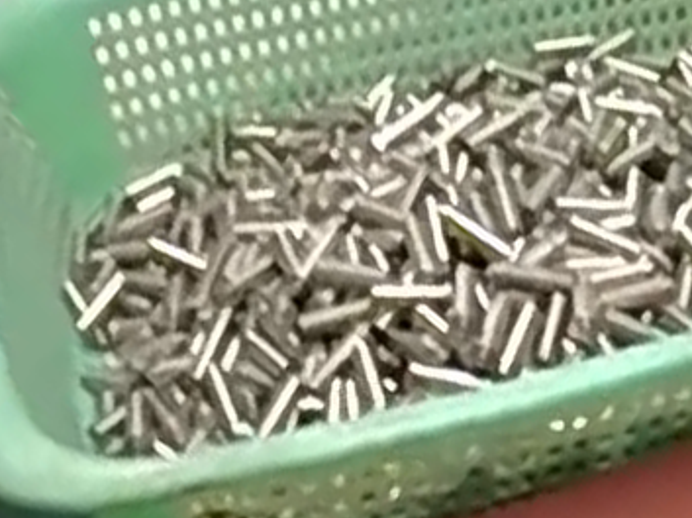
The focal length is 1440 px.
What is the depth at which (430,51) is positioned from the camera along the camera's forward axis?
1.554ft

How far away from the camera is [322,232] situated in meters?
0.375

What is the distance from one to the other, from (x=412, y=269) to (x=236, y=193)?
4.25 inches

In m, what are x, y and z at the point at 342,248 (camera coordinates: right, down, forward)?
(-0.001, -0.003, 0.365)

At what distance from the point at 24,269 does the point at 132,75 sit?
90mm

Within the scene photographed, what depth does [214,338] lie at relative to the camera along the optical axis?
37.8cm

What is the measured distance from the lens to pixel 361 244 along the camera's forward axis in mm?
364

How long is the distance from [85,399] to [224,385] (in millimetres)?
49

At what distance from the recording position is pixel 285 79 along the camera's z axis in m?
0.470

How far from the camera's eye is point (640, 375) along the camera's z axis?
28.4cm

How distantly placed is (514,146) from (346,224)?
0.053 metres

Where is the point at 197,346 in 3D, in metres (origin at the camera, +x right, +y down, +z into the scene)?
(-0.039, 0.023, 0.382)

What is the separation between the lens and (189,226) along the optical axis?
1.445ft

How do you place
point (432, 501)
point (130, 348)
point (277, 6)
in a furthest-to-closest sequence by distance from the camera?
point (277, 6), point (130, 348), point (432, 501)

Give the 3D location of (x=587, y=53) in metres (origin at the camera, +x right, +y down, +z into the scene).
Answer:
(0.080, -0.068, 0.476)

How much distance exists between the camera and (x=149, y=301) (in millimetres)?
409

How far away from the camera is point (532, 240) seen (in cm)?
35.1

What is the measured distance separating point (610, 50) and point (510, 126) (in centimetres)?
10.2

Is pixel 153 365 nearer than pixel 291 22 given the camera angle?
Yes

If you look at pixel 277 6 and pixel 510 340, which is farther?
pixel 277 6

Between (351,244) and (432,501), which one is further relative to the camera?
(351,244)

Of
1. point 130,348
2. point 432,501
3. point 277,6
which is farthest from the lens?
point 277,6

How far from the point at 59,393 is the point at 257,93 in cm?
12.8
